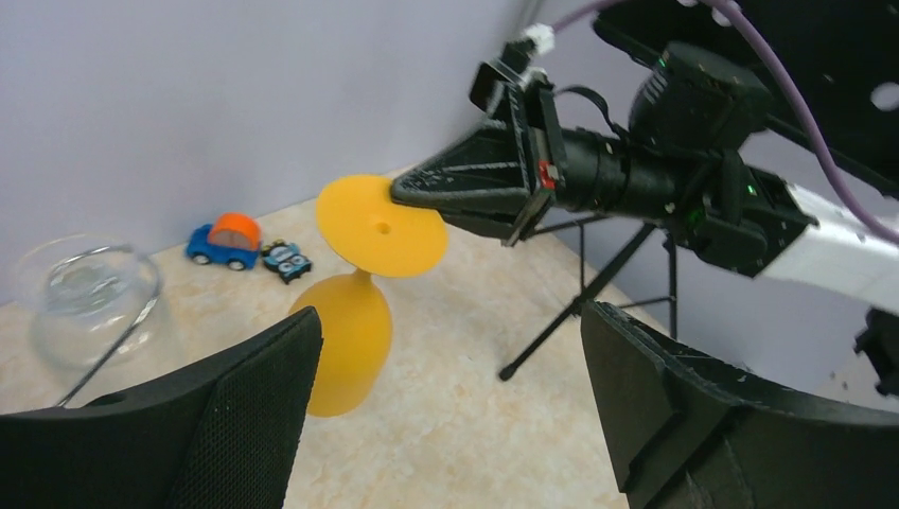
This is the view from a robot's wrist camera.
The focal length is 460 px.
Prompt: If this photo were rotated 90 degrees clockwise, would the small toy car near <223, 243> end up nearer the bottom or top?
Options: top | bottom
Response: top

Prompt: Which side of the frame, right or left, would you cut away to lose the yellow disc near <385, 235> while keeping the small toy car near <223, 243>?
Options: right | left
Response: right

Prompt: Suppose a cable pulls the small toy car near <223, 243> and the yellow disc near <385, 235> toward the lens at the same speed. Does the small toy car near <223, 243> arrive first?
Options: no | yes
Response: no

